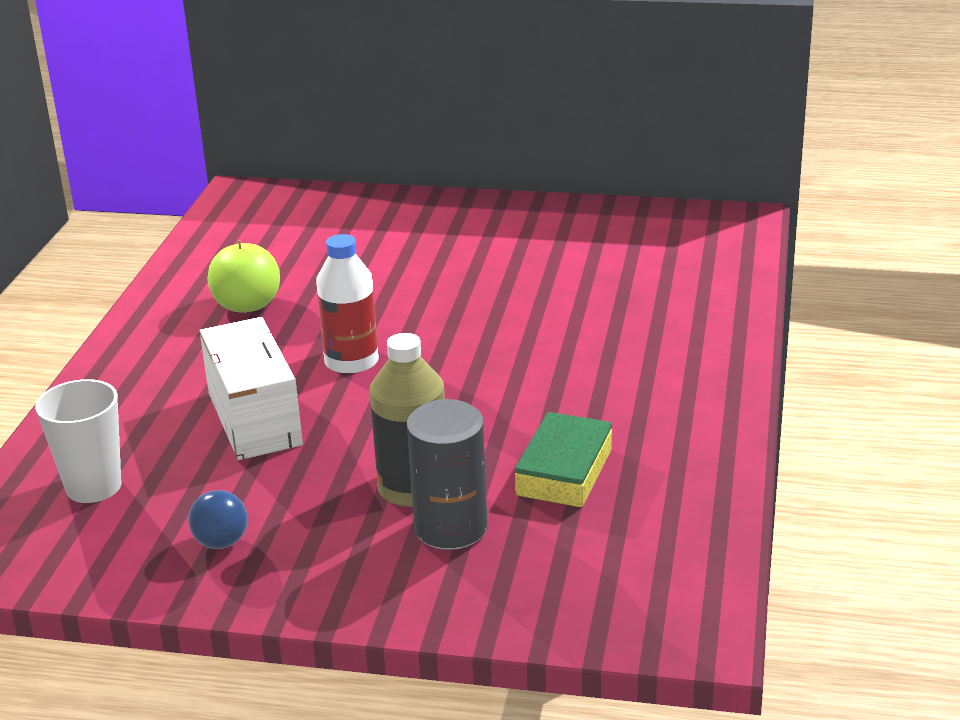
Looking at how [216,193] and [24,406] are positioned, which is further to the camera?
[24,406]

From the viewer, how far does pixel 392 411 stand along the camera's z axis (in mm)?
1409

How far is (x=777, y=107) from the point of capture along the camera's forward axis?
1913mm

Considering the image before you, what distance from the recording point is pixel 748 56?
1887 mm

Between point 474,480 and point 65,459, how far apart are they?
0.386 meters

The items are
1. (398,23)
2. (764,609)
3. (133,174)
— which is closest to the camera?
(764,609)

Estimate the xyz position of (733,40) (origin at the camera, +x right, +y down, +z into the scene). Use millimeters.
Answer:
(302, -380, 1880)

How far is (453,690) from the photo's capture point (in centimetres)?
215.2

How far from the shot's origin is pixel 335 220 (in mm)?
1980

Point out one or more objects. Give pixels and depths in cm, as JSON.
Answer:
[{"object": "sponge", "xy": [563, 459], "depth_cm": 146.1}, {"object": "cup", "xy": [83, 440], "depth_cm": 143.9}]

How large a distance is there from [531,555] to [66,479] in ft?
1.451

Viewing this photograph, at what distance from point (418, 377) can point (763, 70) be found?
2.367ft

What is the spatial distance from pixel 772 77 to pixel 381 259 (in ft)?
1.697

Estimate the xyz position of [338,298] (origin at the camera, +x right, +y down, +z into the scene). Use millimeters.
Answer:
(-145, -63, 1620)

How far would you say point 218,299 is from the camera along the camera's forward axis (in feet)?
5.778

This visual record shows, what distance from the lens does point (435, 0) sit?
1.925 m

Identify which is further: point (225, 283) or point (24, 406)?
point (24, 406)

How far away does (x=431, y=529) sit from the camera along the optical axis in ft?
4.568
